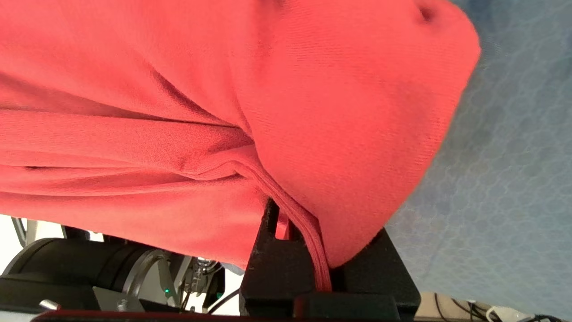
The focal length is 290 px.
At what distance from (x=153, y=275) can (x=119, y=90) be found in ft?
1.438

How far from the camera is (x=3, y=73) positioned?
0.128 metres

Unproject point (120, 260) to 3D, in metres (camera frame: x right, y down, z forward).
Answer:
(-0.258, 0.156, 0.446)

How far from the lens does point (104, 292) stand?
0.383 metres

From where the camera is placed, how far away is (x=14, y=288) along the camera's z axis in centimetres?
37.4

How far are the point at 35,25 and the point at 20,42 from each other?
0.011 metres

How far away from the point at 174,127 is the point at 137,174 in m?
0.042

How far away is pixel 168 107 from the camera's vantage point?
11.8 cm

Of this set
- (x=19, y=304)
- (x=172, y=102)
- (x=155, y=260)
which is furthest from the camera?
(x=155, y=260)

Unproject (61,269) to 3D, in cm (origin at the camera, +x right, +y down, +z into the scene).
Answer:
(-33.3, 16.1, 42.2)

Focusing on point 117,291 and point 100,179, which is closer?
point 100,179

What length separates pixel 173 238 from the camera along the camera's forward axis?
163 mm

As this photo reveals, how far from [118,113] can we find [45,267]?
445 millimetres

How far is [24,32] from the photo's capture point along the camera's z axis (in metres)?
0.118

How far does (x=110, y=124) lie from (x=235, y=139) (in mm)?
59

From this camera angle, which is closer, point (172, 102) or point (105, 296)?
point (172, 102)

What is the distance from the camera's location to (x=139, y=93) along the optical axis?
0.119 metres

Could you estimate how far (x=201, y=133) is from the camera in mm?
121

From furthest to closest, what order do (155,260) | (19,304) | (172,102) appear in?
1. (155,260)
2. (19,304)
3. (172,102)

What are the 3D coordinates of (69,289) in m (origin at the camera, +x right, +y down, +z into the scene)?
(-0.285, 0.169, 0.373)

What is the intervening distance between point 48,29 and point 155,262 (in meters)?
0.442

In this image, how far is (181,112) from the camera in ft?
0.390

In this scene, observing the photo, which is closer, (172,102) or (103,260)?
(172,102)
